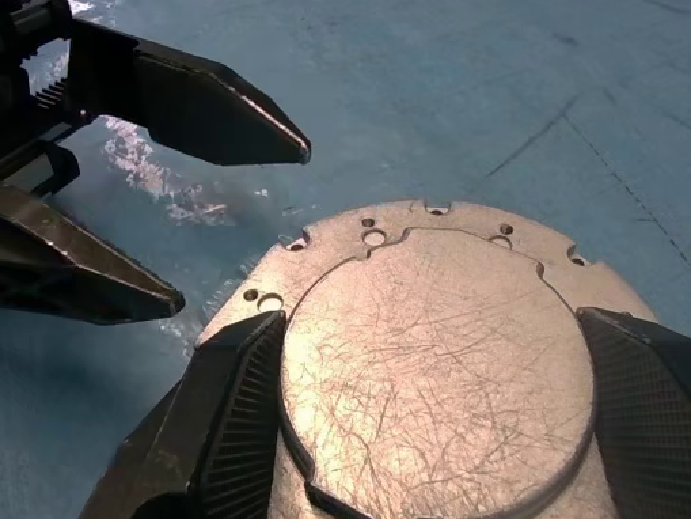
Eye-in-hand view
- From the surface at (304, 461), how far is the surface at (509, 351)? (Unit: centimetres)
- 4.0 cm
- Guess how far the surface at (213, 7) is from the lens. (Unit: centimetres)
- 26.7 cm
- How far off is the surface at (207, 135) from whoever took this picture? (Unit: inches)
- 6.1 in
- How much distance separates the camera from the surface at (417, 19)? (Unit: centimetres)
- 25.2 cm
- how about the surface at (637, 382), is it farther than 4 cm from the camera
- Yes
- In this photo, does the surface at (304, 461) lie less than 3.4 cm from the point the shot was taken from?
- No
